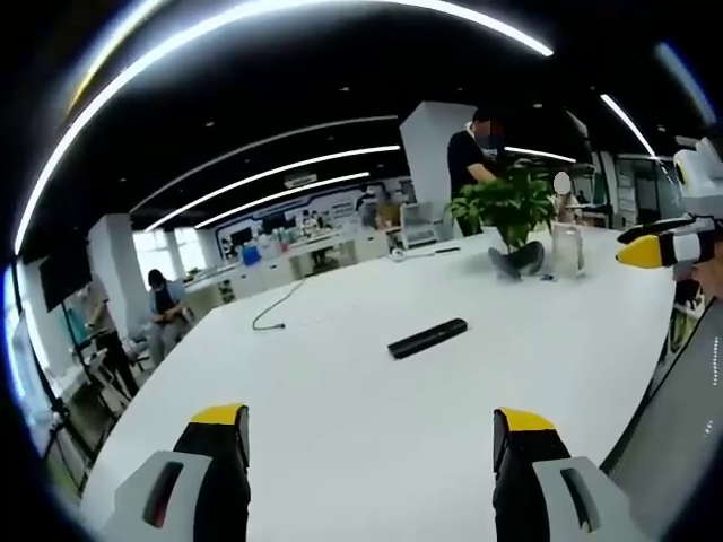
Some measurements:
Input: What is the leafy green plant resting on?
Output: The leafy green plant is on the large white table.
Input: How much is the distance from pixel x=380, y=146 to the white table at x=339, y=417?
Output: approximately 5.24 meters
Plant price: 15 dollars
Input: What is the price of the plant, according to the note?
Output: 15 dollars
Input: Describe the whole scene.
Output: A wide-angle view shows a large white table in an open office with a dark ceiling and long strip lights. A leafy plant, a slim black object and a cable are on the table, and gripper fingers with yellow tips show at the bottom. Several people and more desks are in the background.
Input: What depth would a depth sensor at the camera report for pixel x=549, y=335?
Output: approximately 0.32 meters
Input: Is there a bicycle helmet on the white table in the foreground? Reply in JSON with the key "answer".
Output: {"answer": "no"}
